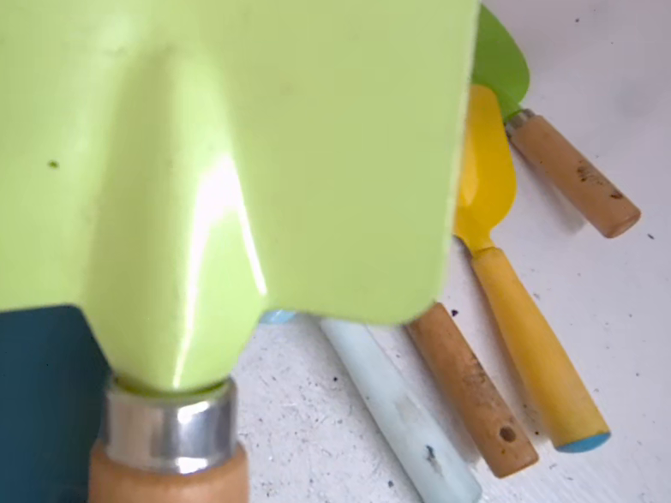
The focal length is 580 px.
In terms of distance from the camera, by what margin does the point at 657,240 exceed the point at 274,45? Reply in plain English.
Roughly 37.1 centimeters farther from the camera.
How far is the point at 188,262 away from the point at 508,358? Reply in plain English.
~31.4 centimeters
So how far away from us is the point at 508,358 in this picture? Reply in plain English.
Around 36.3 centimeters.
